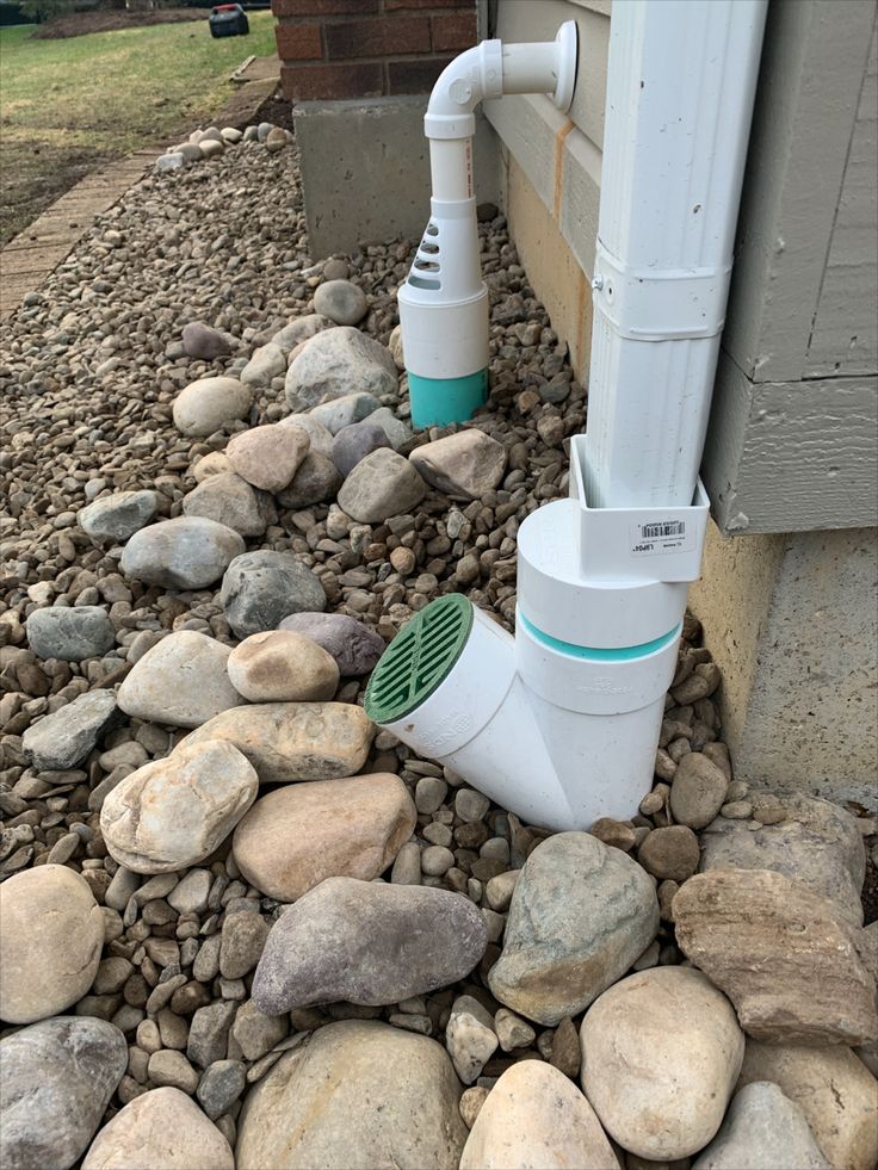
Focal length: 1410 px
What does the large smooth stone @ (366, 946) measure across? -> 152 mm
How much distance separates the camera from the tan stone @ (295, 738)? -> 1092 mm
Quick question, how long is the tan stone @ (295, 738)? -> 142 mm
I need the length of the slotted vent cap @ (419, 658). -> 112 mm
